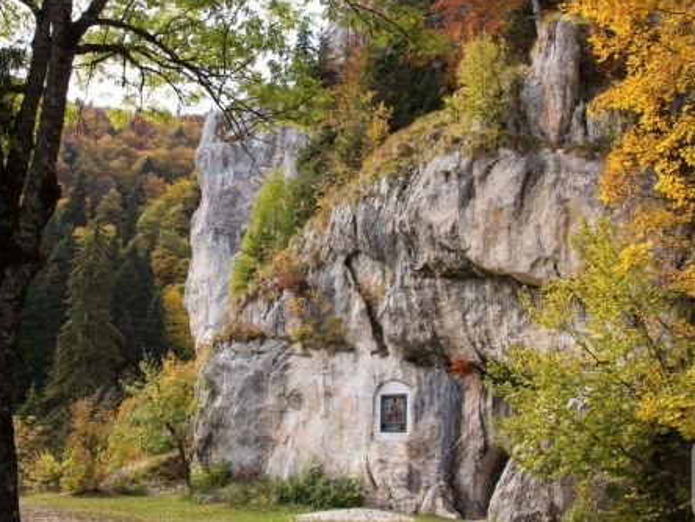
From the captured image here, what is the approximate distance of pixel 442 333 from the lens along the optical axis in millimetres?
19470

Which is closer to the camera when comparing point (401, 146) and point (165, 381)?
point (401, 146)

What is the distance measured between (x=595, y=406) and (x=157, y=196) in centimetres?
5202

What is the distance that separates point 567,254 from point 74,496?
59.7ft

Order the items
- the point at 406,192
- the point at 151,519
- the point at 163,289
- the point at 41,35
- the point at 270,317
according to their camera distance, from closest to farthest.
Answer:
the point at 41,35 < the point at 151,519 < the point at 406,192 < the point at 270,317 < the point at 163,289

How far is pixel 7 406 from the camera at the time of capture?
6008mm

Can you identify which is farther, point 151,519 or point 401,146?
point 401,146

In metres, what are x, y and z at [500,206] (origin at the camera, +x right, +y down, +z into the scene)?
(3.70, -1.33, 17.76)

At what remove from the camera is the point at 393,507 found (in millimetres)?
19267

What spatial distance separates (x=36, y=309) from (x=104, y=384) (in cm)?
994

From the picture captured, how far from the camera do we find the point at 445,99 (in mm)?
20523

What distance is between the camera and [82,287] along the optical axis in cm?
4000

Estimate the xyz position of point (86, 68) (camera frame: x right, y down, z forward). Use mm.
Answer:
(-3222, -2382, 9064)

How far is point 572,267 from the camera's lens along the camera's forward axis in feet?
53.8

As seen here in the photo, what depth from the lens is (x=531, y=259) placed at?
56.1 feet

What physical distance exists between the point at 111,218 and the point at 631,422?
5024cm

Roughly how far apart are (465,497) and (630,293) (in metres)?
9.62

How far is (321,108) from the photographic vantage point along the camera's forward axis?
8550mm

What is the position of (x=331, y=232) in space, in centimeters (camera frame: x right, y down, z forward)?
(-51, -89, 2299)

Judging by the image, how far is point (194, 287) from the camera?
42.0 m

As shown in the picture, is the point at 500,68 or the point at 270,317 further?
the point at 270,317

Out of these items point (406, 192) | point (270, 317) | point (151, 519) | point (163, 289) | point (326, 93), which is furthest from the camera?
point (163, 289)

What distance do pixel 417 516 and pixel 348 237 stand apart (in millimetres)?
8267
